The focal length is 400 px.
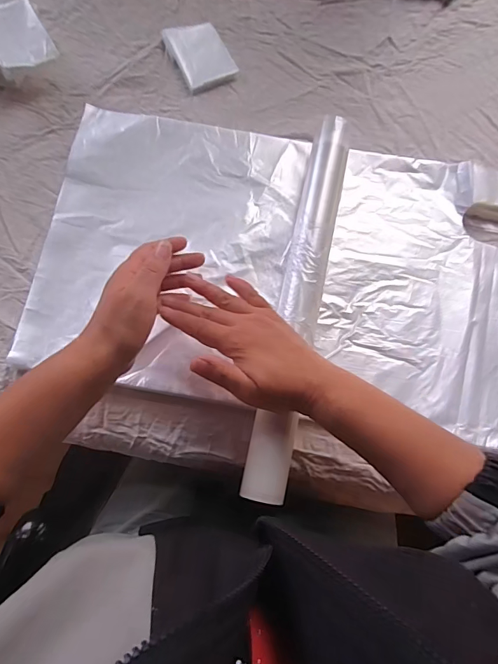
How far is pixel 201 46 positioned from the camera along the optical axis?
1.711ft

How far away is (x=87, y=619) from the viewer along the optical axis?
0.199 metres

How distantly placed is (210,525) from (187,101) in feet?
1.593

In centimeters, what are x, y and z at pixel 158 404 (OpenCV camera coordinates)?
(-9.0, 7.4, 39.7)

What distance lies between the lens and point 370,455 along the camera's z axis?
0.303 metres

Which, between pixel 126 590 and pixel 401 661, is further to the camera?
pixel 126 590

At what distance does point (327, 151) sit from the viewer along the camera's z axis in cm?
44.1

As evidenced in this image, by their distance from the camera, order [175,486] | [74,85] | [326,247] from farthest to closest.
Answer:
[74,85], [175,486], [326,247]

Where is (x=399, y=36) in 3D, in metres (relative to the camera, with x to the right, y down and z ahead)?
(0.191, -0.371, 0.544)

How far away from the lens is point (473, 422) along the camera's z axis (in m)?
0.386

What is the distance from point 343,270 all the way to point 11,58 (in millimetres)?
435

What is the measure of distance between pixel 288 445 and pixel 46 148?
1.409ft

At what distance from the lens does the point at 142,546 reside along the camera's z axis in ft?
0.836

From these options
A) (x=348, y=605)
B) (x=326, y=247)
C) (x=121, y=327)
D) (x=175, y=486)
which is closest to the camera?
(x=348, y=605)

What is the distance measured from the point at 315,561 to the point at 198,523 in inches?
8.95

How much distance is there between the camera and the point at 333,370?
32.1cm

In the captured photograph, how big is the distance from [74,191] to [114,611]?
0.408m

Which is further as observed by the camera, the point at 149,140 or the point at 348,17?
the point at 348,17

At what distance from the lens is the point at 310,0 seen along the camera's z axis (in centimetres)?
56.2

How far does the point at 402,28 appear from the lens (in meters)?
0.548

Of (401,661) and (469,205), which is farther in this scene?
(469,205)

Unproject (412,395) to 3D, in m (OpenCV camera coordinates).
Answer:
(0.163, 0.065, 0.398)

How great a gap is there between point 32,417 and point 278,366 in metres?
0.179
